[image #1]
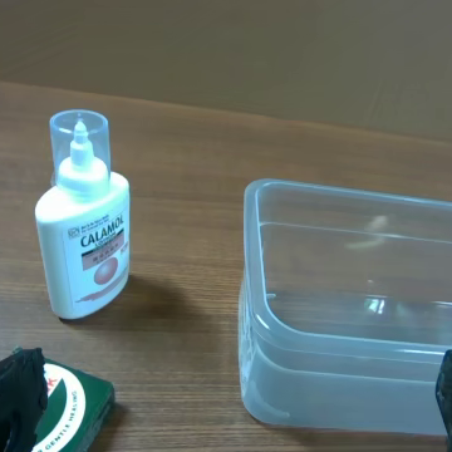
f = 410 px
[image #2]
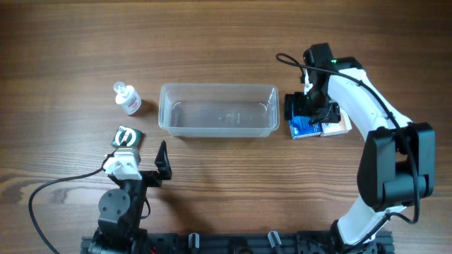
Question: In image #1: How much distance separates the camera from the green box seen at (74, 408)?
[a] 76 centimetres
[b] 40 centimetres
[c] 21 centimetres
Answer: c

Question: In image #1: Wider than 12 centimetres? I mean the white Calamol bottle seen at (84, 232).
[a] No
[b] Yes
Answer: a

